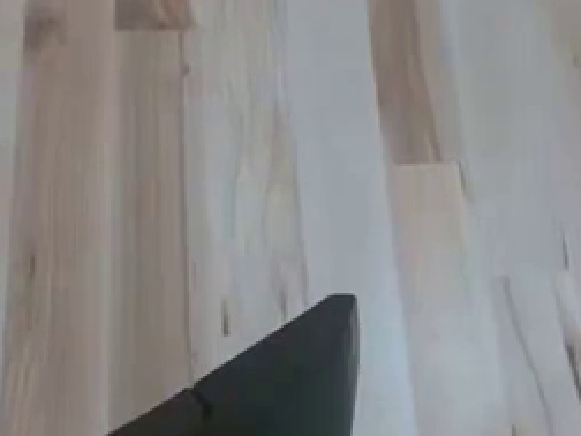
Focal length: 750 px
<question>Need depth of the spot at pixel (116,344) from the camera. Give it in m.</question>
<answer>0.354 m</answer>
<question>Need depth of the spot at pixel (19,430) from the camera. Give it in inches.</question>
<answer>13.5 in</answer>
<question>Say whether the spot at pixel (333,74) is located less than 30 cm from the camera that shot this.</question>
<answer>no</answer>
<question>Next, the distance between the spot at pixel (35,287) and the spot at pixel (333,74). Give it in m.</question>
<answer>0.174 m</answer>
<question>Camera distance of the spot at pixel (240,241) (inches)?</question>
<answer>14.5 in</answer>
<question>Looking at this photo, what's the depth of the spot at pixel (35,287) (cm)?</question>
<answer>36.4 cm</answer>
